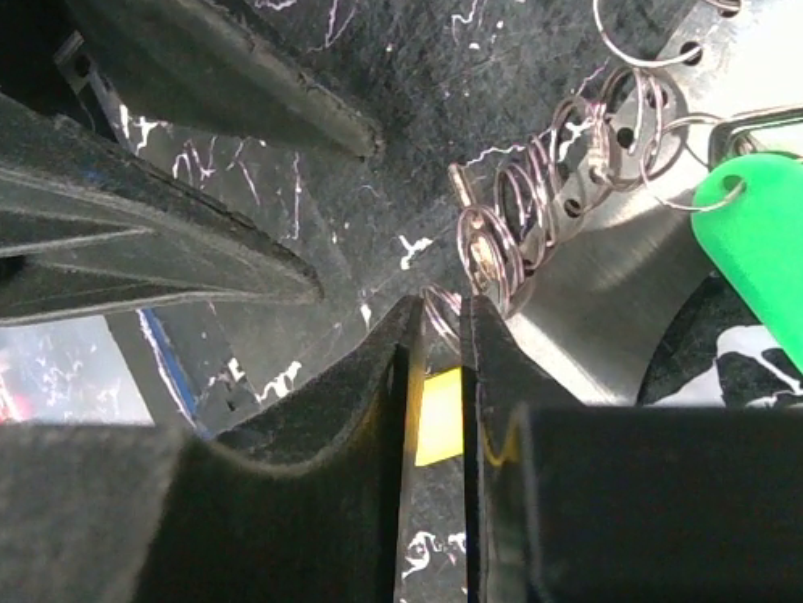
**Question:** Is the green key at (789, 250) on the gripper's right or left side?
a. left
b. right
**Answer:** b

